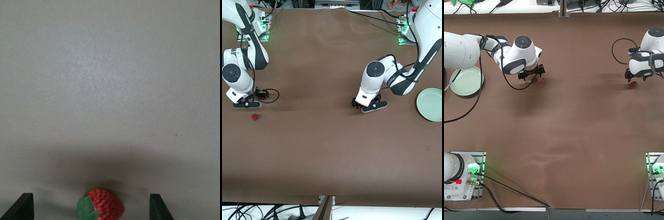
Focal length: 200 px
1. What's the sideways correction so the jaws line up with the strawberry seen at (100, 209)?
0.7cm to the right
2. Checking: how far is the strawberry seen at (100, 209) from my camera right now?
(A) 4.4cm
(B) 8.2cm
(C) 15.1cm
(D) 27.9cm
(C)
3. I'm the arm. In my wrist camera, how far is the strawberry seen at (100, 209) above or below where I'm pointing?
0.2cm down
